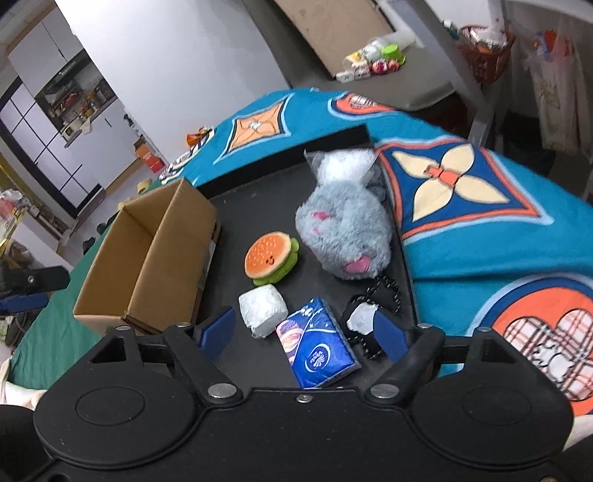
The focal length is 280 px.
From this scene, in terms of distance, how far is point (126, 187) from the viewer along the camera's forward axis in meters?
2.168

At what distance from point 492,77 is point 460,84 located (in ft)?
0.267

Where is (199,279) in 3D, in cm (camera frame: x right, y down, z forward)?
(-12.3, 4.2, 31.0)

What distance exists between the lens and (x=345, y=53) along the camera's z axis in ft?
2.189

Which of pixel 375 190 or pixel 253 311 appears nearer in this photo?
pixel 253 311

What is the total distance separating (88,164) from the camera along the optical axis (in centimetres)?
203.6

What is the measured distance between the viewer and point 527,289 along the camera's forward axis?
183mm

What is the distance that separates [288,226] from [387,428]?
0.298 metres

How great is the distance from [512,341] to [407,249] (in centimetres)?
13.7

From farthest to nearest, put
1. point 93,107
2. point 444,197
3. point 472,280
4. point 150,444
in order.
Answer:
point 93,107 → point 444,197 → point 472,280 → point 150,444

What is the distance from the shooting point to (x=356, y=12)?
65.9cm

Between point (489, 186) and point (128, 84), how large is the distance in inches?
65.64

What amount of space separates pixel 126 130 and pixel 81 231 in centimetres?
114.5

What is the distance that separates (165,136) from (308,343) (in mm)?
1616

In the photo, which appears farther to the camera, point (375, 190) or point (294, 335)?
point (375, 190)

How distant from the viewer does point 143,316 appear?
225mm

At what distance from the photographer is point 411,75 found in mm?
542

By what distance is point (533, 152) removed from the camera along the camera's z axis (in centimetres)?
44.5

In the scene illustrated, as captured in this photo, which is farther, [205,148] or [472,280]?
[205,148]

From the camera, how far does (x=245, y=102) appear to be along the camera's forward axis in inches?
60.32

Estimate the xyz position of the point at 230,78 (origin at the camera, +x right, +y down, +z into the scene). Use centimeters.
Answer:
(-44.0, -98.8, 140.1)

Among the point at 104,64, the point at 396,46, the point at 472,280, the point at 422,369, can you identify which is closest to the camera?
the point at 422,369

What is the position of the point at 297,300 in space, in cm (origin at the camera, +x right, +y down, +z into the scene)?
(-0.6, 5.6, 27.0)
